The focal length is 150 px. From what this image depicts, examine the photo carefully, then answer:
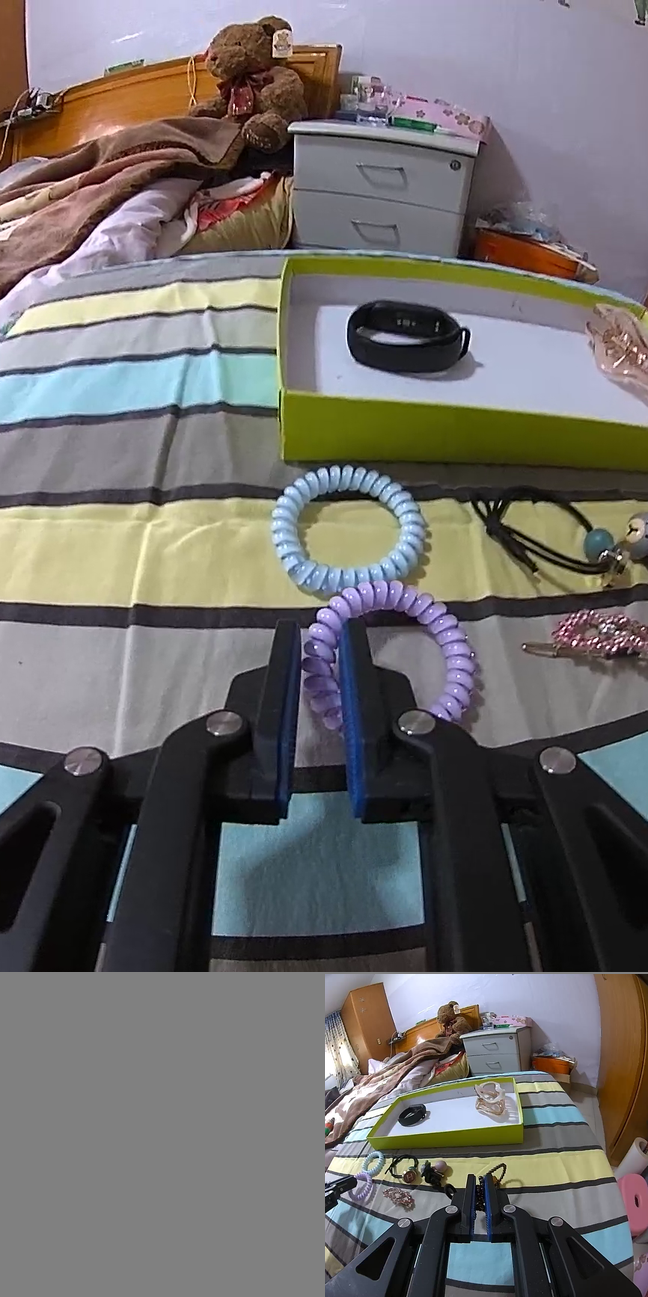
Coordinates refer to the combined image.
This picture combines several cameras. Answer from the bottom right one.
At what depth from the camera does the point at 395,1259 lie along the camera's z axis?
3.6 cm

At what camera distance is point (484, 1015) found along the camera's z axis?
1077 millimetres

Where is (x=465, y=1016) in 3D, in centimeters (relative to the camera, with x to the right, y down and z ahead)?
(-17.1, -106.1, 105.2)

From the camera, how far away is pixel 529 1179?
0.159 metres

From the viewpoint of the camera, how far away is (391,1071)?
1.001 meters

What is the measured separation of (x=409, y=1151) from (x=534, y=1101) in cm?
23.3

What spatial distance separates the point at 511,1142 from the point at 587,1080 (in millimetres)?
1348

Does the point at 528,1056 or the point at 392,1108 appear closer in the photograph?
the point at 392,1108

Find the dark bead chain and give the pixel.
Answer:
[492,1172]

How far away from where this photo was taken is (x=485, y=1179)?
111 mm

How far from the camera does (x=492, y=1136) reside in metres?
0.192

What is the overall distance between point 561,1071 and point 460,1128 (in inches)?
41.61

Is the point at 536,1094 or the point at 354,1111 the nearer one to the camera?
the point at 536,1094

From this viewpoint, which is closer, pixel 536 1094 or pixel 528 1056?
pixel 536 1094

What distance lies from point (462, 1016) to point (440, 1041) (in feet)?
1.132

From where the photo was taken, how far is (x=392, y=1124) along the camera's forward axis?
11.49 inches

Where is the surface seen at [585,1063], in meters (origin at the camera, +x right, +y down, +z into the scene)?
(0.855, -0.617, 0.996)

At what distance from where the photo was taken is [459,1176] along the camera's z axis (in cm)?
17.7
